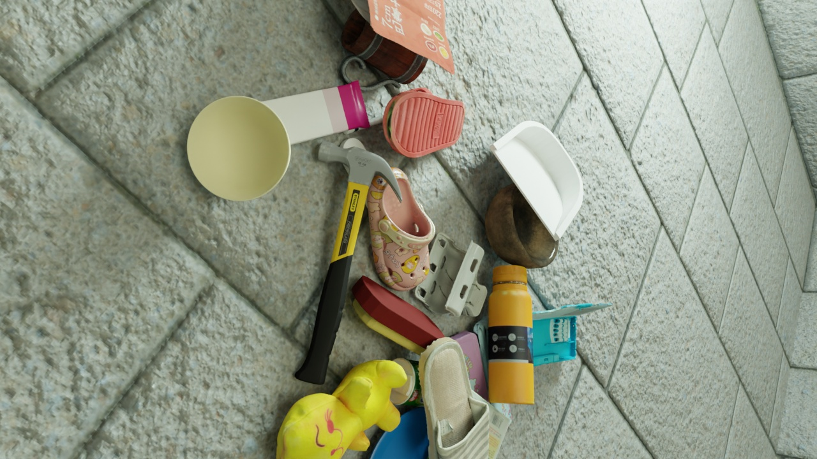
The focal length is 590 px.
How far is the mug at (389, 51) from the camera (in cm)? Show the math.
Edge pixels: (343, 26), (417, 77)
Real span parallel to the image plane ≈ 13.2 cm
Apparent span = √((417 − 343)² + (77 − 26)²) = 90 px
Distance = focal length × real span / apparent span = 590 × 13.2 / 90 = 86.5 cm
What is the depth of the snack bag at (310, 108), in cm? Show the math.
Edge pixels: (263, 103), (358, 81)
Real span parallel to the image plane ≈ 13.3 cm
Apparent span = √((358 − 263)² + (103 − 81)²) = 98 px
Distance = focal length × real span / apparent span = 590 × 13.3 / 98 = 80.1 cm
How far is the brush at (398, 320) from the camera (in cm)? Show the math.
Edge pixels: (355, 282), (442, 337)
Real span parallel to the image plane ≈ 15.2 cm
Apparent span = √((442 − 355)² + (337 − 282)²) = 103 px
Distance = focal length × real span / apparent span = 590 × 15.2 / 103 = 87.1 cm
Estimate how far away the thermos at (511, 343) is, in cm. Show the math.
Edge pixels: (508, 265), (511, 403)
Real span parallel to the image plane ≈ 24.1 cm
Apparent span = √((511 − 508)² + (403 − 265)²) = 138 px
Distance = focal length × real span / apparent span = 590 × 24.1 / 138 = 103.0 cm
